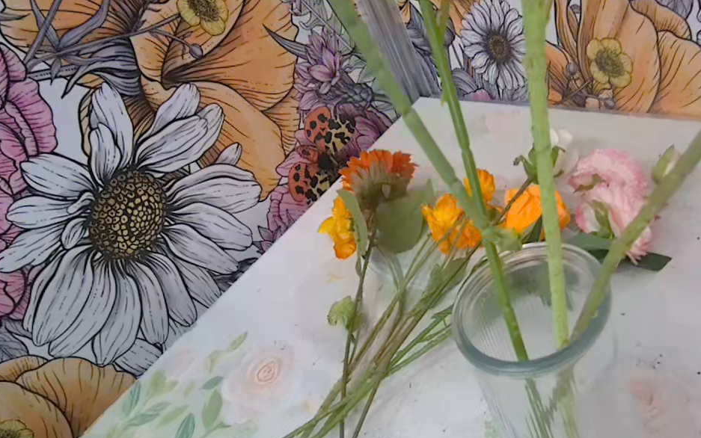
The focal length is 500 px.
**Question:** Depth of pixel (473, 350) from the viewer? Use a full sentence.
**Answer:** Pixel (473, 350) lies at roughly 19.2 cm from the camera.

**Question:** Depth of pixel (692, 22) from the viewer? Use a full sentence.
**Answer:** Pixel (692, 22) lies at roughly 49.2 cm from the camera.

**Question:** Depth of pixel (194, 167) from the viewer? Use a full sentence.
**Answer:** Pixel (194, 167) lies at roughly 73.4 cm from the camera.

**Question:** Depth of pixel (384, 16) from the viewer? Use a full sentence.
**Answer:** Pixel (384, 16) lies at roughly 83.7 cm from the camera.

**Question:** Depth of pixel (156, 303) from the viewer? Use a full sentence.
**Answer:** Pixel (156, 303) lies at roughly 73.1 cm from the camera.

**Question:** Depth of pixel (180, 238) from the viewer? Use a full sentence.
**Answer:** Pixel (180, 238) lies at roughly 73.8 cm from the camera.

